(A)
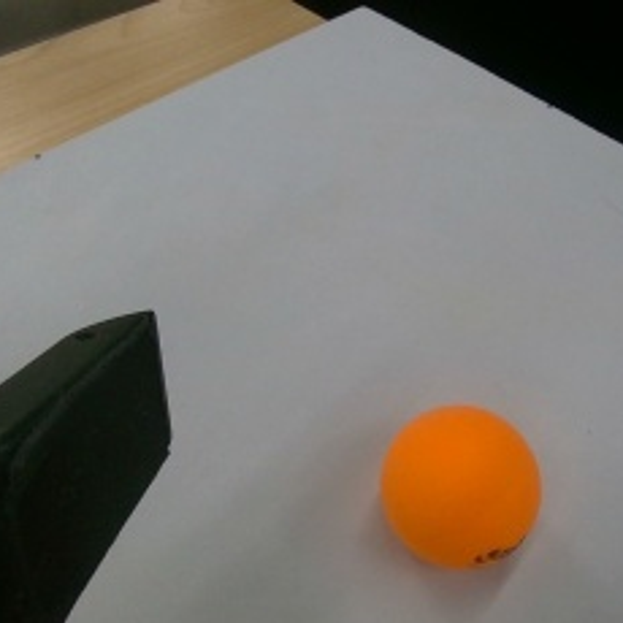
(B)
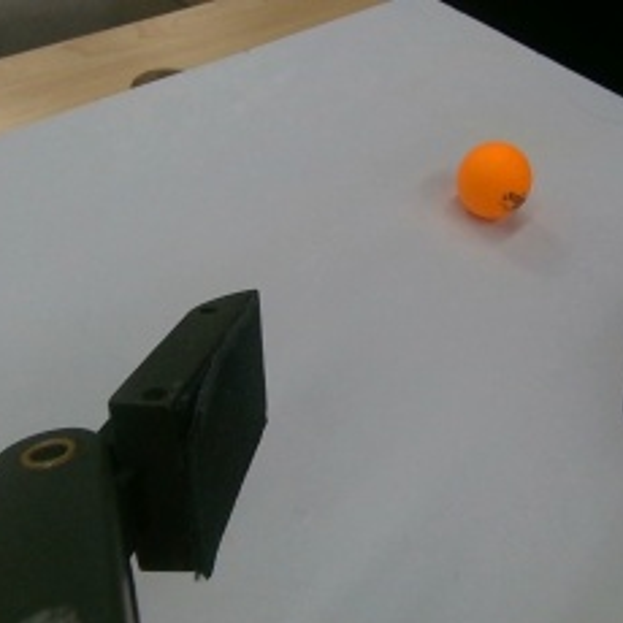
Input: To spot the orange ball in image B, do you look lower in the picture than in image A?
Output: No
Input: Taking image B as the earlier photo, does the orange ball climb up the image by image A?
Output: No
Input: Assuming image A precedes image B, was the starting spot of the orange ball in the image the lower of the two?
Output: Yes
